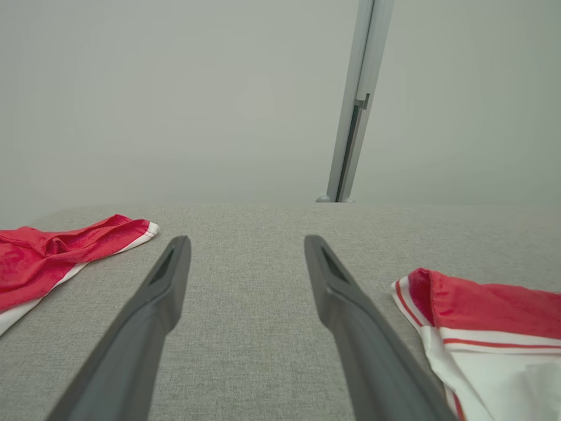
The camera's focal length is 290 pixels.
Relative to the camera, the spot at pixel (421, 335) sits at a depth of 0.234 m.
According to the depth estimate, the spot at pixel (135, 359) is 0.056 m from the camera.
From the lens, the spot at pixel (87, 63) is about 0.598 m away.
